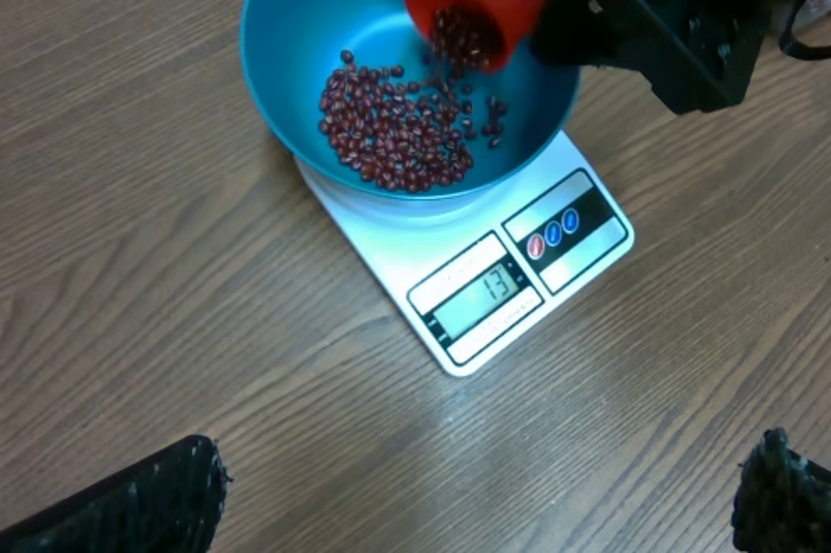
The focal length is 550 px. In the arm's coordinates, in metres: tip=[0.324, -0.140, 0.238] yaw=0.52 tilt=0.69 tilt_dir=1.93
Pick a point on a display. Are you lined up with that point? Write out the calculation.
Display: at (494, 287)
Spot straight below the gripper: (436, 420)
Offset right in the image ≈ 0.032 m
Offset up in the image ≈ 0.078 m
Image right, in the arm's axes = (cos(yaw), sin(yaw)) = (cos(0.52), sin(0.52)) = (0.868, 0.497)
Image up, in the arm's axes = (-sin(yaw), cos(yaw)) = (-0.497, 0.868)
Move = offset right × image right + offset up × image up = 0.032 × (0.868, 0.497) + 0.078 × (-0.497, 0.868) = (-0.011, 0.084) m
New position = tip + move = (0.324, -0.140) + (-0.011, 0.084) = (0.313, -0.056) m
Distance to move = √((-0.011)² + 0.084²) = 0.085 m
Lined up (within 0.02 m)? 0.085 ≥ 0.02, so no
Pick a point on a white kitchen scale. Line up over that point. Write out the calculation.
White kitchen scale: at (479, 258)
Spot straight below the gripper: (436, 420)
Offset right in the image ≈ 0.022 m
Offset up in the image ≈ 0.095 m
Image right, in the arm's axes = (cos(yaw), sin(yaw)) = (cos(0.52), sin(0.52)) = (0.868, 0.497)
Image up, in the arm's axes = (-sin(yaw), cos(yaw)) = (-0.497, 0.868)
Move = offset right × image right + offset up × image up = 0.022 × (0.868, 0.497) + 0.095 × (-0.497, 0.868) = (-0.028, 0.093) m
New position = tip + move = (0.324, -0.140) + (-0.028, 0.093) = (0.296, -0.047) m
Distance to move = √((-0.028)² + 0.093²) = 0.097 m
Lined up to begin with (within 0.02 m)? 0.097 ≥ 0.02, so no
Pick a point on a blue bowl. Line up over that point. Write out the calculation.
Blue bowl: at (317, 12)
Spot straight below the gripper: (436, 420)
Offset right in the image ≈ -0.076 m
Offset up in the image ≈ 0.222 m
Image right, in the arm's axes = (cos(yaw), sin(yaw)) = (cos(0.52), sin(0.52)) = (0.868, 0.497)
Image up, in the arm's axes = (-sin(yaw), cos(yaw)) = (-0.497, 0.868)
Move = offset right × image right + offset up × image up = -0.076 × (0.868, 0.497) + 0.222 × (-0.497, 0.868) = (-0.176, 0.155) m
New position = tip + move = (0.324, -0.140) + (-0.176, 0.155) = (0.148, 0.015) m
Distance to move = √((-0.176)² + 0.155²) = 0.235 m
Lined up to begin with (within 0.02 m)? 0.235 ≥ 0.02, so no
